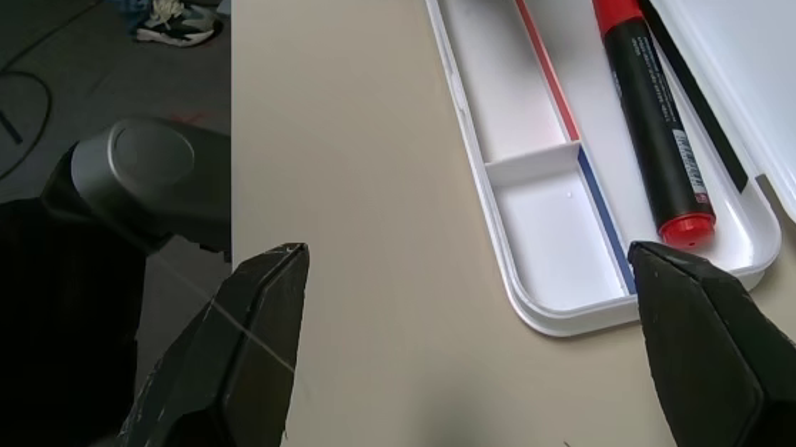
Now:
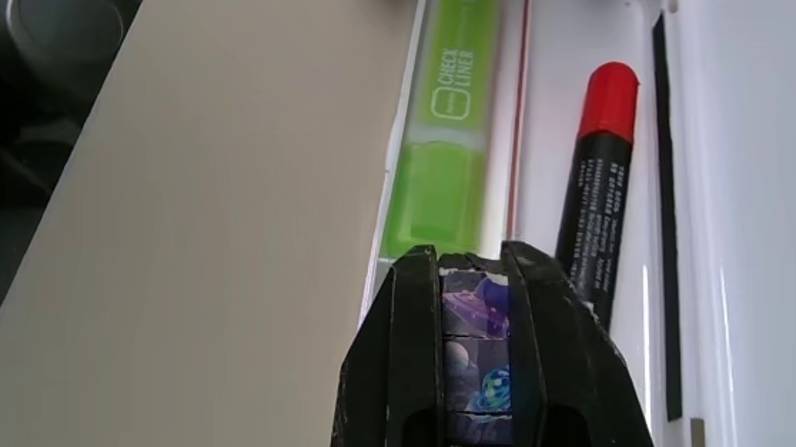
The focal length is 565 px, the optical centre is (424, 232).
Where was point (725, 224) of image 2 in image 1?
[720, 43]
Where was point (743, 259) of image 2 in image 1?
[743, 57]
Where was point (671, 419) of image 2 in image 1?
[741, 189]
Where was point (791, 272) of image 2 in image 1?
[778, 44]
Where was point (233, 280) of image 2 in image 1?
[388, 232]
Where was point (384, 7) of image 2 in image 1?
[406, 18]
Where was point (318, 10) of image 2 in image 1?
[361, 40]
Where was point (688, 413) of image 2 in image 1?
[751, 175]
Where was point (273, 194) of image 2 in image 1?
[388, 168]
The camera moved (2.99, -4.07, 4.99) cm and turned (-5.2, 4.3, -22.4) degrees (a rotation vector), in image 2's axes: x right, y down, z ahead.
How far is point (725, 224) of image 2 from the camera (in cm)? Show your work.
Same point in image 1: (720, 43)
Lens distortion: small
Corrected for the turn = (720, 43) rotated by (5.2, -4.3, 22.4) degrees = (733, 113)
Parallax in y = 113 - 224 = -111 px
Pixels from centre = 113 - 232 = -119 px
Depth = (focal length * move down - pixels from centre * move ahead) / parallax = (565 * (-4.07) - (-119) * 4.99) / (-111) = (-2299.55 - (-593.81)) / (-111) = -1705.74 / (-111) = 15.4 cm
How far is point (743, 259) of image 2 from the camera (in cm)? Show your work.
Same point in image 1: (743, 57)
Lens distortion: small
Corrected for the turn = (743, 57) rotated by (5.2, -4.3, 22.4) degrees = (747, 135)
Parallax in y = 135 - 259 = -124 px
Pixels from centre = 135 - 232 = -97 px
Depth = (focal length * move down - pixels from centre * move ahead) / parallax = (565 * (-4.07) - (-97) * 4.99) / (-124) = (-2299.55 - (-484.03)) / (-124) = -1815.52 / (-124) = 14.6 cm
